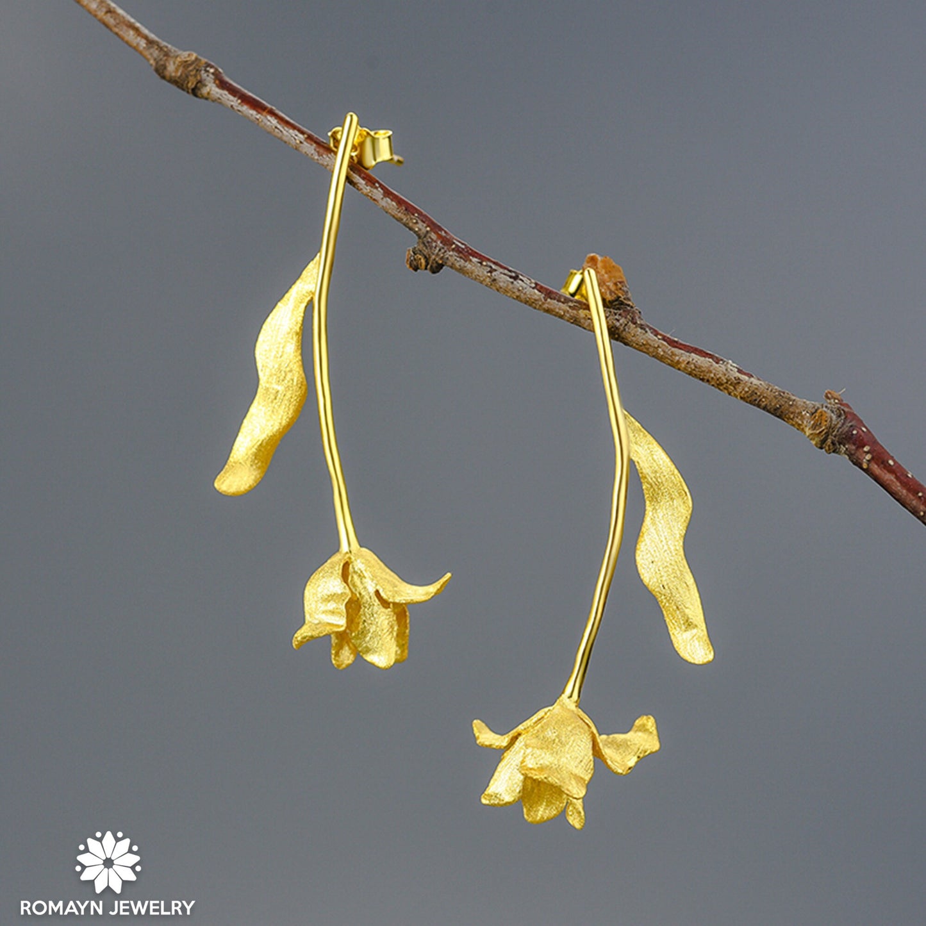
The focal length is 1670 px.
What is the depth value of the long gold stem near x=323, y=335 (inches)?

~6.5in

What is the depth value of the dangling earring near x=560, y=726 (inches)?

~6.3in

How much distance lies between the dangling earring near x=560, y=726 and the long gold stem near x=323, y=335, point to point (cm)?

~4.5cm

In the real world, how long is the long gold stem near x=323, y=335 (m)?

~0.043m

